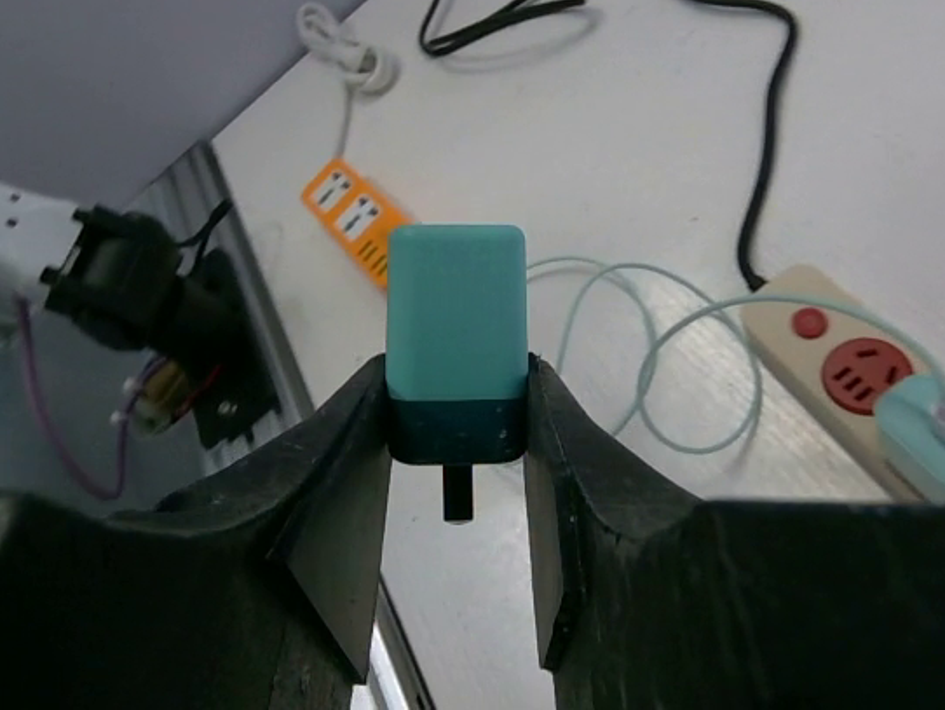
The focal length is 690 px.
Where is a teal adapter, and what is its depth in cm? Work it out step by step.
Position in the image: (457, 327)
Edges: (386, 373), (527, 373)
Size in the image = 527 - 386 = 141 px
Actual size ≈ 2.6 cm
Depth = focal length · actual size / size in the image = 690 · 2.6 / 141 = 12.7 cm
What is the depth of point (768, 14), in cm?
47.0
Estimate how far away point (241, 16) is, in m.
0.711
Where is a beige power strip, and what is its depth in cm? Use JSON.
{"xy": [829, 356], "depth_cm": 31.6}
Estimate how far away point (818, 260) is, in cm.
37.2
